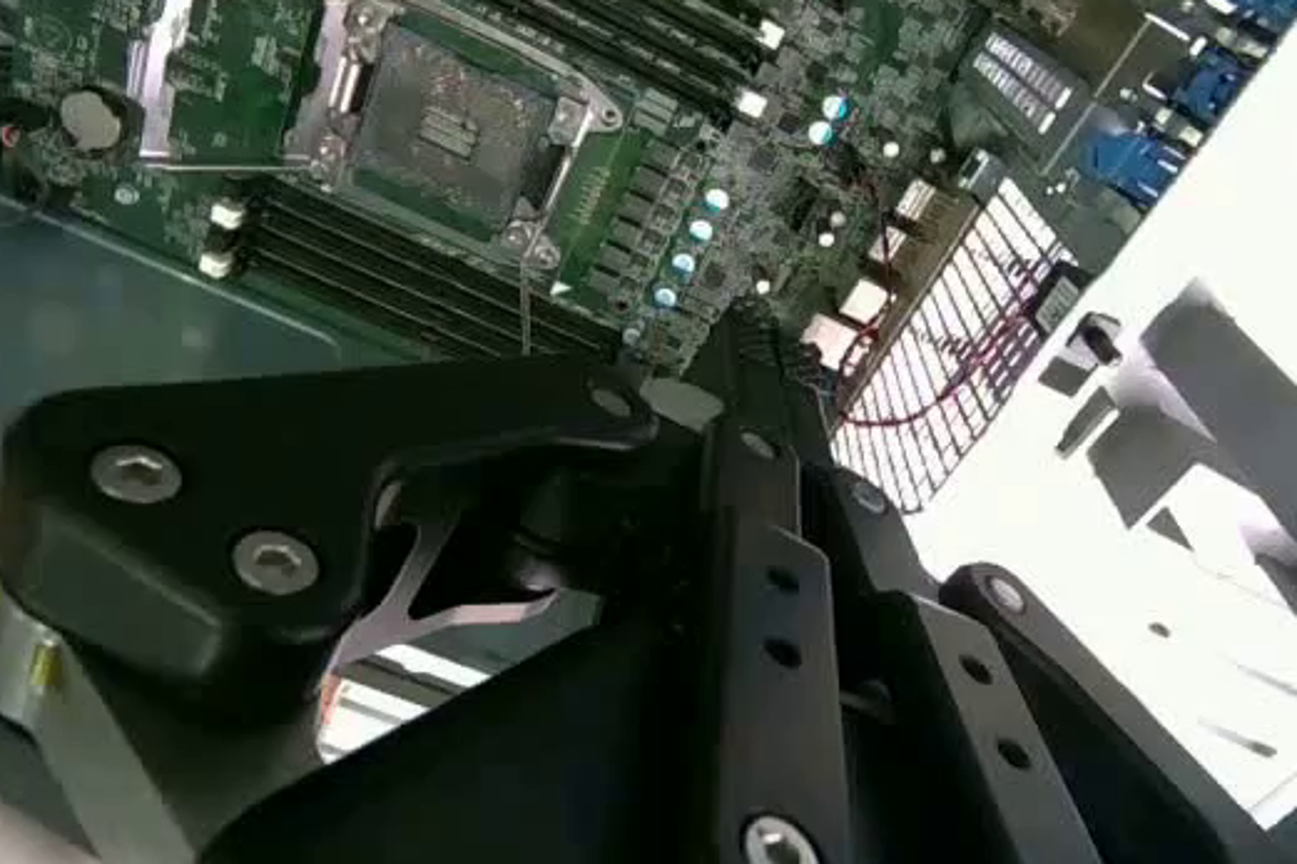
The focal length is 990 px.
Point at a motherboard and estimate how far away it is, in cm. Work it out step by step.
Location: (439, 98)
Endpoints: (18, 109), (944, 109)
Apparent size = 944 - 18 = 926 px
True size ≈ 31.7 cm
Distance = focal length · true size / apparent size = 990 · 31.7 / 926 = 33.9 cm
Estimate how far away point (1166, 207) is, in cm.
19.1
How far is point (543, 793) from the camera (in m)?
0.07
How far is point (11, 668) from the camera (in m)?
0.07
